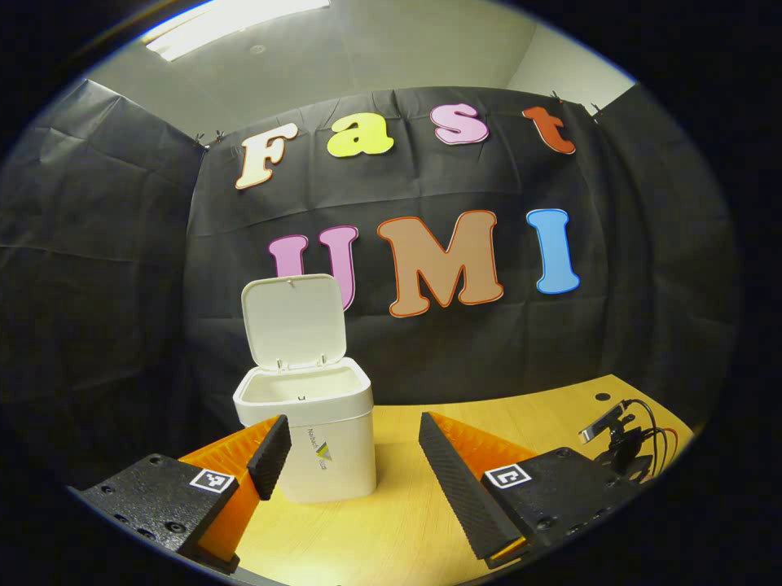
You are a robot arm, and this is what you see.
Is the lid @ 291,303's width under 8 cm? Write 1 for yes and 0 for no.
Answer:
0
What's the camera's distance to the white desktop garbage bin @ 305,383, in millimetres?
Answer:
471 mm
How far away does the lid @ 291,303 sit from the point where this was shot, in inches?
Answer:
17.9 in
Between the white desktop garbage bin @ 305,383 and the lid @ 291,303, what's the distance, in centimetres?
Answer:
18.1 cm
